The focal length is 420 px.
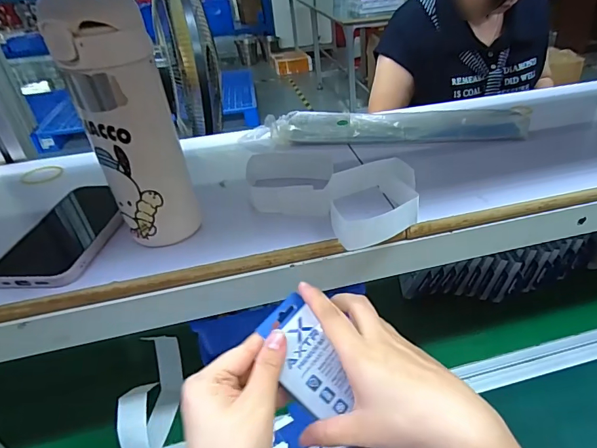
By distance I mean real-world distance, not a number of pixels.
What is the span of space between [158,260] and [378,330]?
19.7 centimetres

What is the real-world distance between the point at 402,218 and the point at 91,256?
0.271 m

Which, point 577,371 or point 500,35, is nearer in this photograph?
point 577,371

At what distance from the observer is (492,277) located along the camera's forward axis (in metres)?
0.571

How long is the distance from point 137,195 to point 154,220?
25 millimetres

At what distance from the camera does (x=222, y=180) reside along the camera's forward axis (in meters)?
0.492

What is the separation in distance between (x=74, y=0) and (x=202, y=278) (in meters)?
0.208

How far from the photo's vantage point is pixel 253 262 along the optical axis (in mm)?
368

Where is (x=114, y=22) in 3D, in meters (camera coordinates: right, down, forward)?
(-0.119, -0.131, 0.302)

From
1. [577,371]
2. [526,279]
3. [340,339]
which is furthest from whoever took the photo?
[526,279]

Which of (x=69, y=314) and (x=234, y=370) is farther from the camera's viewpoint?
(x=69, y=314)

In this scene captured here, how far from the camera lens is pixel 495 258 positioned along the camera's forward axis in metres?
0.562

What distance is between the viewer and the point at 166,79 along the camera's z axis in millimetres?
1006

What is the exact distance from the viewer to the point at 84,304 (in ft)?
1.166

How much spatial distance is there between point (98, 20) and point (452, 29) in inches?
33.58

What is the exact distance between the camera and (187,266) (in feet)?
1.209

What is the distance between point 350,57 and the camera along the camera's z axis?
273.9cm

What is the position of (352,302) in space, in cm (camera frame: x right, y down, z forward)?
(4.5, 6.4, 33.6)

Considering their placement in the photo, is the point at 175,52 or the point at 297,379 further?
the point at 175,52

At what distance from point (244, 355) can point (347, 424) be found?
0.089 m

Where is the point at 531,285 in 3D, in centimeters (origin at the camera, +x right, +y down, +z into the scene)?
(34.2, 9.1, 58.4)

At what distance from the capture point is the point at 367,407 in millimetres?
273

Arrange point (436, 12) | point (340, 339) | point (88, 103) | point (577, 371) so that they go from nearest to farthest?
1. point (340, 339)
2. point (88, 103)
3. point (577, 371)
4. point (436, 12)
